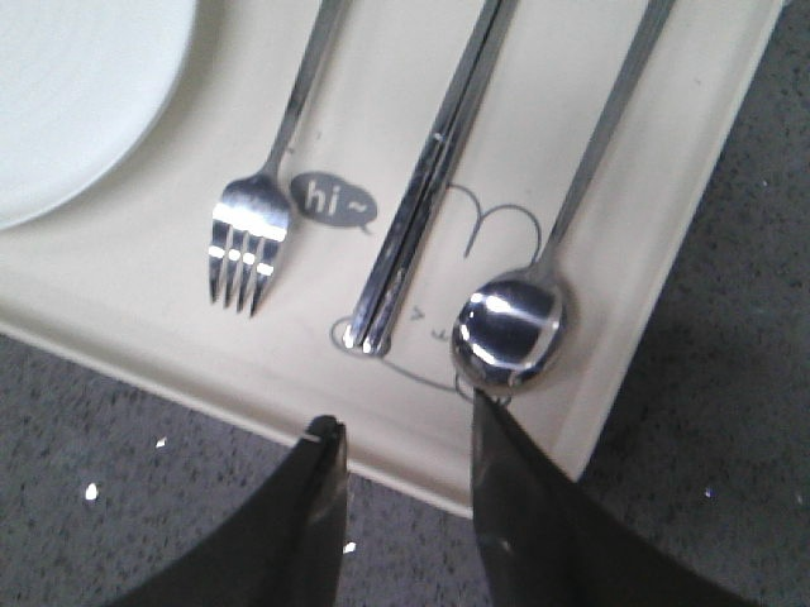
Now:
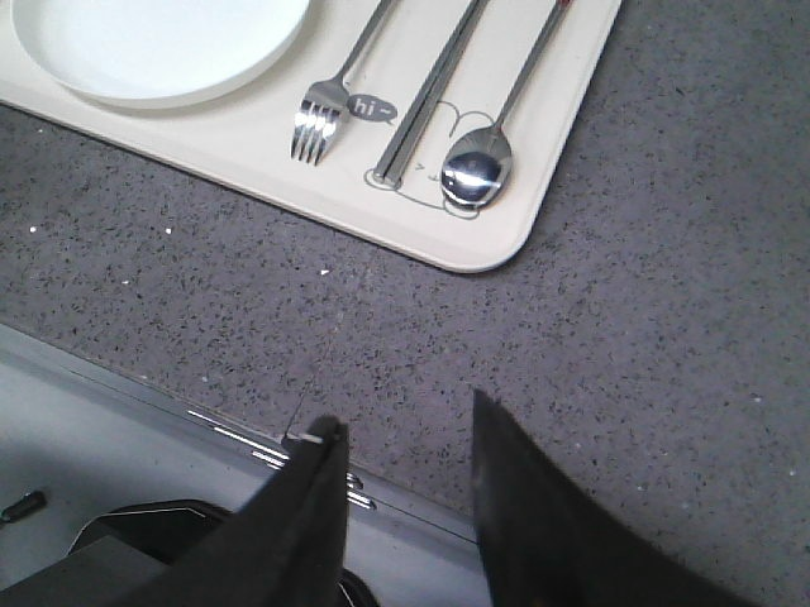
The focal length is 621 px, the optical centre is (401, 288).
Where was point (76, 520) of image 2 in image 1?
hidden
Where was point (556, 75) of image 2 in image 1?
[652, 120]
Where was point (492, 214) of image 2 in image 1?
[533, 401]
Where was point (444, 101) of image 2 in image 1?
[457, 185]
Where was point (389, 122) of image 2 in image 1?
[365, 228]
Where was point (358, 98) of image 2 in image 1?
[311, 180]
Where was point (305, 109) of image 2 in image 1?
[220, 240]
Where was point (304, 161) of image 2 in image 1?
[233, 308]
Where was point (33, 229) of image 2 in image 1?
out of view
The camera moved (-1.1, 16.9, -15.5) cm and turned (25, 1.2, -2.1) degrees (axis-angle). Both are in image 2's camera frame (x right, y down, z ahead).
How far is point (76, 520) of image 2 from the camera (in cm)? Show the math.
In image 1: hidden, so can't triangulate
Depth ≈ 108.5 cm
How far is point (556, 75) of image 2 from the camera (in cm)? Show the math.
In image 1: (652, 120)
Lens distortion: small
With the camera's turn undone = (652, 120) rotated by (-25, -1.2, 2.1) degrees = (634, 405)
Parallax in y = 405 − 75 = 330 px
Pixels from centre = 405 − 288 = 117 px
Depth = (focal length × move down − pixels from centre × move ahead) / parallax = (621 × 16.9 − 117 × (-15.5)) / 330 = (10494.9 − (-1813.5)) / 330 = 12308.4 / 330 = 37.3 cm
